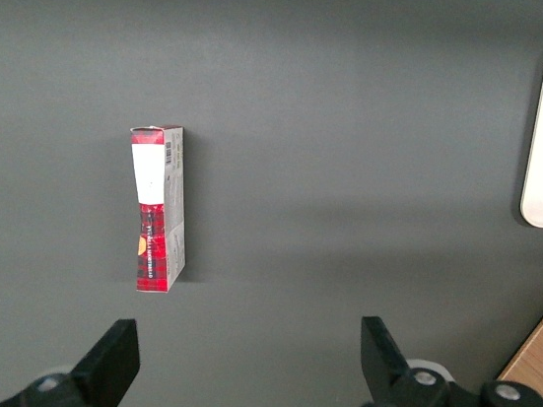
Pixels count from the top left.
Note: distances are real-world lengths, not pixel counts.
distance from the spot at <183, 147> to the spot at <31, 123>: 8.1 inches
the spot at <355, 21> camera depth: 19.0 inches
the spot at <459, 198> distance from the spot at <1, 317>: 27.3 inches
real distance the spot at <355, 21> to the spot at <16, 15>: 16.9 inches
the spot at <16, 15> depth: 18.9 inches
